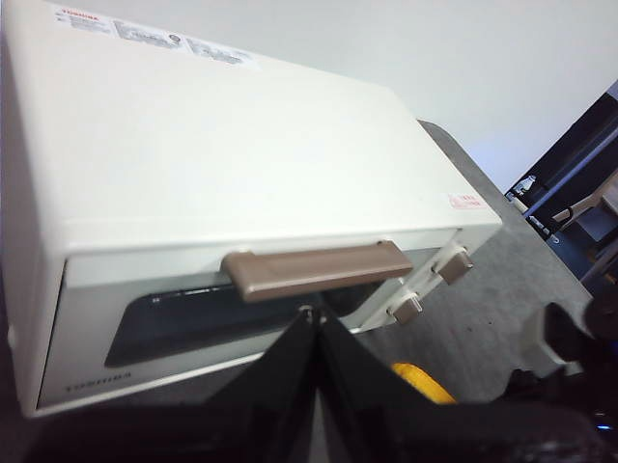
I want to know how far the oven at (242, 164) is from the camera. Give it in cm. I'd estimate 27.3 cm.
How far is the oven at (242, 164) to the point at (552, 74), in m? They're about 1.183 m apart.
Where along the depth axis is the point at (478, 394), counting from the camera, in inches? It's 21.2 in away.
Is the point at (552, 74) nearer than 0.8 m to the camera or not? no
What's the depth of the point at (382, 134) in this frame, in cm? Somewhere near 40.1 cm.
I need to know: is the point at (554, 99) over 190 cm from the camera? no
